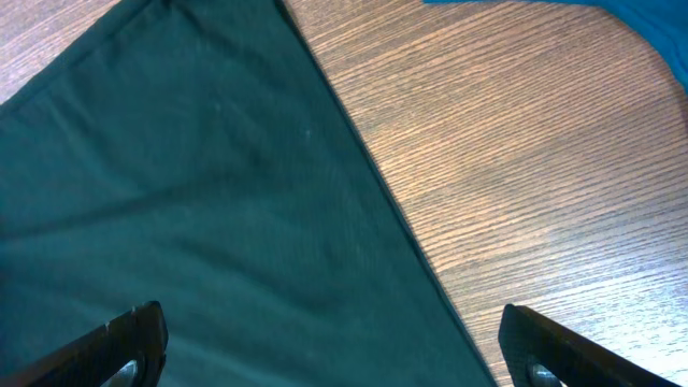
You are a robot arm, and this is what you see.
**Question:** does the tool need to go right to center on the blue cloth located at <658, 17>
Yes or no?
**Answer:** yes

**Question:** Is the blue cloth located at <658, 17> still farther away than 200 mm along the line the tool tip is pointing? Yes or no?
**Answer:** no

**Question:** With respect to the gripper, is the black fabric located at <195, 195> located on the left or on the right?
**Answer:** Left, as far as I can tell.

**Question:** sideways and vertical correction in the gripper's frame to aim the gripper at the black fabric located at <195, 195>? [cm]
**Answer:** The alignment correction needed for the black fabric located at <195, 195> in the gripper's own frame is 10.6 cm left and 3.5 cm down.

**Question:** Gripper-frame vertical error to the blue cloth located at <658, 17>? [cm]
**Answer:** The up/down offset of the blue cloth located at <658, 17> from the tool axis, in gripper coordinates, is 7.9 cm up.

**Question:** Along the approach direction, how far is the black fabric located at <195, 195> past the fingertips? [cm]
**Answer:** The black fabric located at <195, 195> is 15.5 cm ahead.

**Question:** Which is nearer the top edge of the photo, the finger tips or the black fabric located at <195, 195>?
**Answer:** The black fabric located at <195, 195> is closer to the top edge than the finger tips.

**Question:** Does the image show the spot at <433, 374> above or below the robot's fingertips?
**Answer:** The spot at <433, 374> appears below the robot's fingertips in the image.

